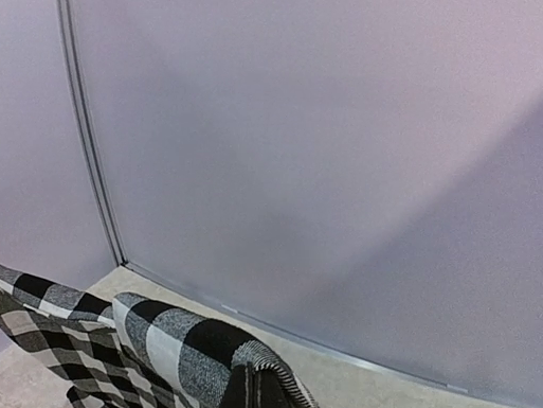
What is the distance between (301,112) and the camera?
510 millimetres

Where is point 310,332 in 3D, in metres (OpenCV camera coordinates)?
(0.081, 0.259, 0.700)

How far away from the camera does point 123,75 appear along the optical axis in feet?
2.191

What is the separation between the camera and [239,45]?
50.9cm

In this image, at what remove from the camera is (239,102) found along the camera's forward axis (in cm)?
55.6

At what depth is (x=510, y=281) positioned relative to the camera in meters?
0.441

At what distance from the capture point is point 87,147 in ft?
2.694

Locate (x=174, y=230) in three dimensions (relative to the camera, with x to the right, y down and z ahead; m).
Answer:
(-0.219, 0.060, 0.793)

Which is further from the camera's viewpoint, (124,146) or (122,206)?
(122,206)

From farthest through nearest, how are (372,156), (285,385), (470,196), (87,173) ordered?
(87,173) → (372,156) → (470,196) → (285,385)

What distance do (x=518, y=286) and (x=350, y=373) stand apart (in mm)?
343

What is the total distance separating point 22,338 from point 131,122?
1.705 ft

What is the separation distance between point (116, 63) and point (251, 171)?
37.4 centimetres

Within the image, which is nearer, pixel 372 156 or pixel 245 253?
pixel 372 156

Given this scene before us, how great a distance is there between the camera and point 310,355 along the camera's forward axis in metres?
0.672

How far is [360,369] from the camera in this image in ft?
2.067

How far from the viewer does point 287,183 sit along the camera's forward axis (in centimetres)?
57.7

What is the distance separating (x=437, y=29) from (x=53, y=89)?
790 millimetres

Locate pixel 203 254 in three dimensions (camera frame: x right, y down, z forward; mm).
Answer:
(-147, 111, 772)

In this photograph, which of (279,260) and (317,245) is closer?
(317,245)

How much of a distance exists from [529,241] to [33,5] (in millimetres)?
1027

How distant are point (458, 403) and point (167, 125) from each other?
0.754 m

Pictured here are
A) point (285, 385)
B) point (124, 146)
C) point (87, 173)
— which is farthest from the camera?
point (87, 173)
